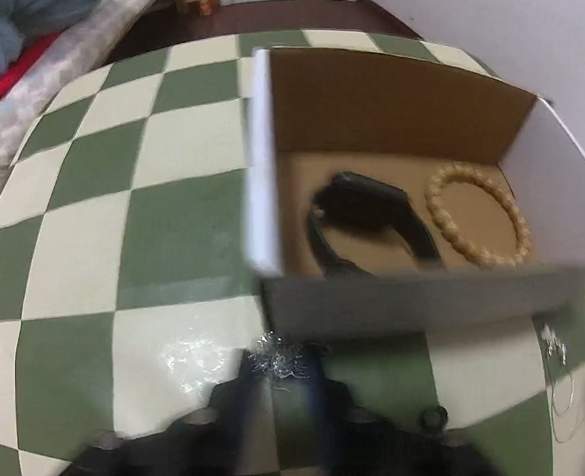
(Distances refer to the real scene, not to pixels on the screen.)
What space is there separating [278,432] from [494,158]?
0.226 meters

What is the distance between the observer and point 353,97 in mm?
158

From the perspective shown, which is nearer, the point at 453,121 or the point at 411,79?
the point at 411,79

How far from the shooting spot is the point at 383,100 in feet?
0.521

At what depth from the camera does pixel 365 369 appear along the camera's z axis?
4.88 inches

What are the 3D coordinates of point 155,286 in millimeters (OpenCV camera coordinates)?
(-69, 23, 143)

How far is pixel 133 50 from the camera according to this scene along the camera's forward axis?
1.299 meters

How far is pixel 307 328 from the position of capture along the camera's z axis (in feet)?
0.358

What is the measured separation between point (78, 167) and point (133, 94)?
95mm

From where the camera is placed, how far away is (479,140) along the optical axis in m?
0.177

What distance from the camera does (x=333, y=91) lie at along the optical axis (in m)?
0.156

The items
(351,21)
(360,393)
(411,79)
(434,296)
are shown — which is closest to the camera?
(434,296)

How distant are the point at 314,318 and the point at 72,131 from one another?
27.1 cm

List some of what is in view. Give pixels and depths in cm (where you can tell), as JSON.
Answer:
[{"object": "tan beaded bracelet", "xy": [478, 217]}, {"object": "black watch", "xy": [368, 217], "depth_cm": 14.8}]

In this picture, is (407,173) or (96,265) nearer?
(96,265)

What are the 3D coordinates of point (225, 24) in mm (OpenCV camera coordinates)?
(-359, -1243, 1425)

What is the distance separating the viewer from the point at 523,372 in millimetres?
120

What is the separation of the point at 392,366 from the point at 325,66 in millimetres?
151
